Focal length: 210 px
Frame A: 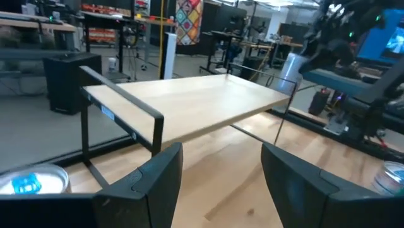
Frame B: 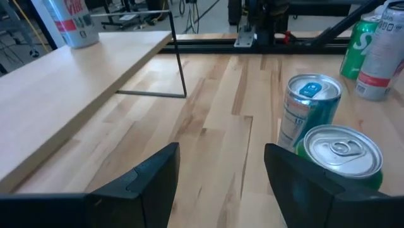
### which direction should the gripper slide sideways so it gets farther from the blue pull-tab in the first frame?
Right.

